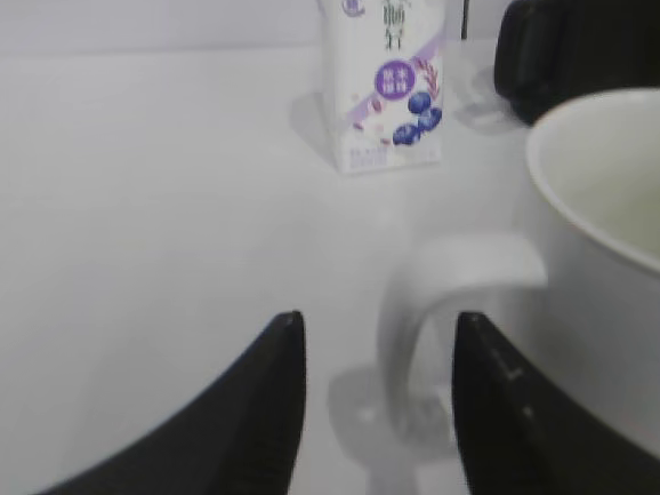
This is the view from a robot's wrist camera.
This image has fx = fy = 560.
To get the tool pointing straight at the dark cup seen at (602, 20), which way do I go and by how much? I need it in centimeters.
right 11.0 centimeters and up 6.0 centimeters
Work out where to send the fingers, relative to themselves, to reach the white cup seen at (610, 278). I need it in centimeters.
right 4.1 centimeters, up 2.7 centimeters and back 0.9 centimeters
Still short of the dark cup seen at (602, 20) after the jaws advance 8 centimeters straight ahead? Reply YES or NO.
YES
